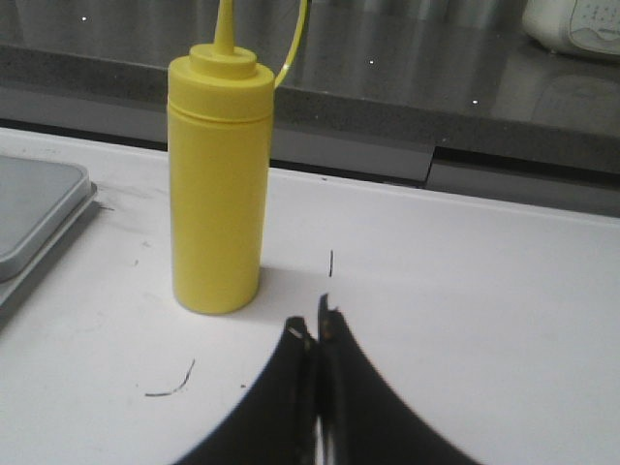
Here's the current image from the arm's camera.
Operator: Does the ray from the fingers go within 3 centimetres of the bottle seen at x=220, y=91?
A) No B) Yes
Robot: A
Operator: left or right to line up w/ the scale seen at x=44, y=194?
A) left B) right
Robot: A
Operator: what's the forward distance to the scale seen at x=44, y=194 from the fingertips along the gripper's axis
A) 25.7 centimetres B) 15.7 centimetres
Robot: A
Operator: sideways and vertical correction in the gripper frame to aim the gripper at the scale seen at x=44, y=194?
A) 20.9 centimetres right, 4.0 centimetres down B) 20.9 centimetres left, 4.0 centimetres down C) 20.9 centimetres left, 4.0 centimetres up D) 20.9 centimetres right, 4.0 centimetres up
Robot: B
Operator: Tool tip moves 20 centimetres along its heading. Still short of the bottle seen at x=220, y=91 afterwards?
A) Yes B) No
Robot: B
